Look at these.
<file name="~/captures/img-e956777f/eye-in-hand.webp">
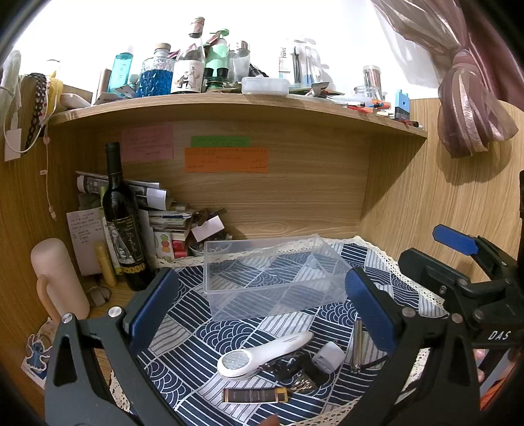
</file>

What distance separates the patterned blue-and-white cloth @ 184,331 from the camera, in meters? 0.261m.
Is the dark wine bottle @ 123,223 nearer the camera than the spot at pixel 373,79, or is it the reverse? The dark wine bottle @ 123,223.
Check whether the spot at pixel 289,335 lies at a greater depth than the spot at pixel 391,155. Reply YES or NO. NO.
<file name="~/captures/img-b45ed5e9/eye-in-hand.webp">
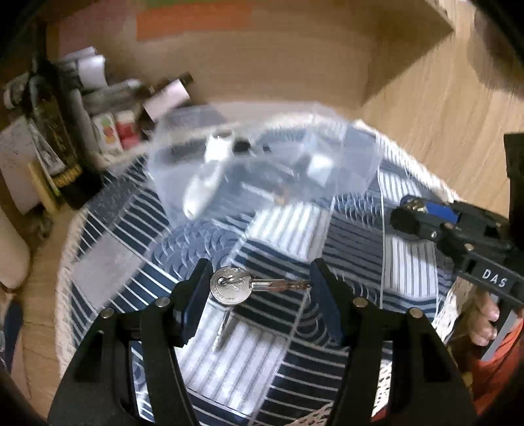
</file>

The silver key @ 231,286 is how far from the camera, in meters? 0.109m.
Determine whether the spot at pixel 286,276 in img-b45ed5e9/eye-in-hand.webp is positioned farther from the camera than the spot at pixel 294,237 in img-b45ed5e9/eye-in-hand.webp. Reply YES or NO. NO.
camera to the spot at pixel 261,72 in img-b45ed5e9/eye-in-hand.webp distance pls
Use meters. 0.334m.
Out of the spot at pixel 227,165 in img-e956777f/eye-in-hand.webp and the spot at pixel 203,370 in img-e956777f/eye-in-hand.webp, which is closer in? The spot at pixel 203,370 in img-e956777f/eye-in-hand.webp.
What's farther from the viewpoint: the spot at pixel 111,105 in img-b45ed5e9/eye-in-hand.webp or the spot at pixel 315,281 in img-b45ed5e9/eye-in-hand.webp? The spot at pixel 111,105 in img-b45ed5e9/eye-in-hand.webp.
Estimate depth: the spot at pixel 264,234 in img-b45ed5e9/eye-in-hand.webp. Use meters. 0.199m.
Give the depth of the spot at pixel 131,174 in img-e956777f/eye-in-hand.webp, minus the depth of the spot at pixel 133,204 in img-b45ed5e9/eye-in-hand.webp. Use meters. 0.225m.
